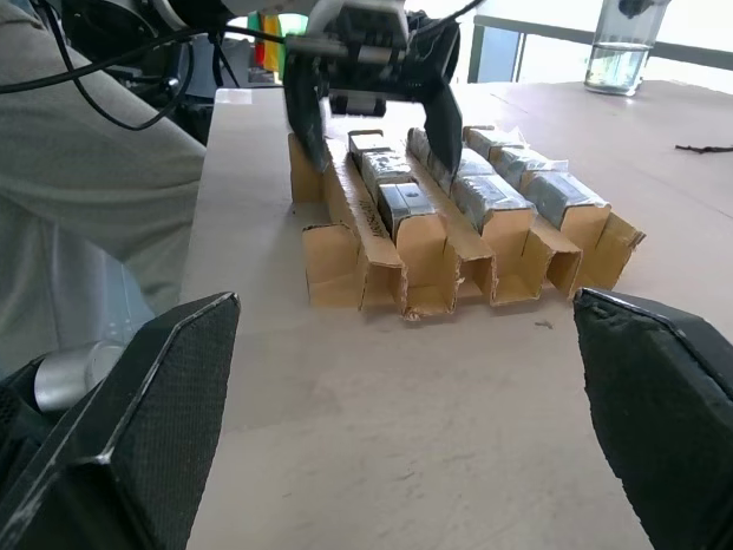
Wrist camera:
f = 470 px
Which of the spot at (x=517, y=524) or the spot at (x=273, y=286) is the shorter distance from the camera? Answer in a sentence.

Depth-wise, of the spot at (x=517, y=524) and the spot at (x=273, y=286), the nearer is the spot at (x=517, y=524).

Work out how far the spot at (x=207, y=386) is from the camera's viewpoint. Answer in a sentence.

The z-distance from the camera to the spot at (x=207, y=386) is 8.2 cm.

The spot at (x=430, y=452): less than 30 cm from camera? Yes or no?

yes

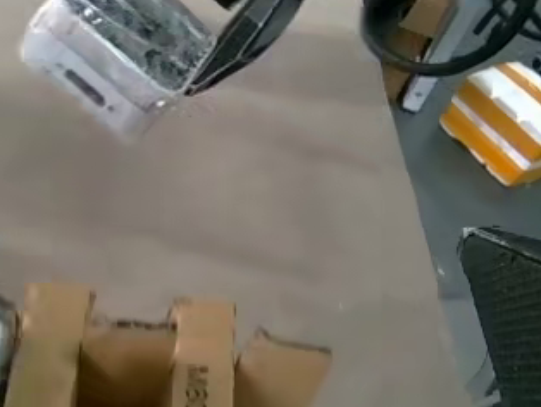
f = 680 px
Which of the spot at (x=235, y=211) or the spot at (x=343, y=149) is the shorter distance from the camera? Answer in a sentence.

Depth-wise, of the spot at (x=235, y=211) and the spot at (x=343, y=149), the nearer is the spot at (x=235, y=211).

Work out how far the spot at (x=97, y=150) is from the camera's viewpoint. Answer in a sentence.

The z-distance from the camera to the spot at (x=97, y=150) is 28.2 cm.

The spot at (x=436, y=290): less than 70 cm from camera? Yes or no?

yes

